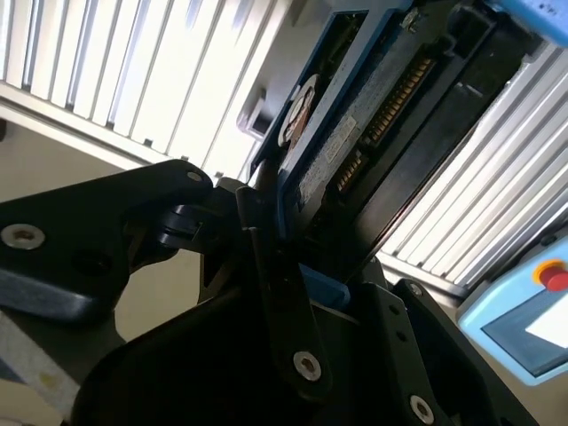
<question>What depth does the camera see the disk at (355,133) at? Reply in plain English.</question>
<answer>From the lens, the disk at (355,133) is about 10.5 cm away.</answer>
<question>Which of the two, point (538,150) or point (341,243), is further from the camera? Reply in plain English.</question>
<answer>Checking point (538,150) against point (341,243), the farther from the camera turns out to be point (538,150).</answer>
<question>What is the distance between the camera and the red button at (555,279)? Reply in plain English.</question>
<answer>The red button at (555,279) lies at roughly 39.3 cm from the camera.</answer>
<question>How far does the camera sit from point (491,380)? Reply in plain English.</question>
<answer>Point (491,380) is at a depth of 8.7 cm.</answer>
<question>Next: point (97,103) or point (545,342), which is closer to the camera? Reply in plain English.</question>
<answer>In this photo, of point (97,103) and point (545,342), the one closer to the camera is point (97,103).</answer>
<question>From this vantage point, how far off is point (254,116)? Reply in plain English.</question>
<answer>The scene depth at point (254,116) is 34.0 cm.</answer>
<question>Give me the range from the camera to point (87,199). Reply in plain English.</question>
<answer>The camera is separated from point (87,199) by 7.7 cm.</answer>
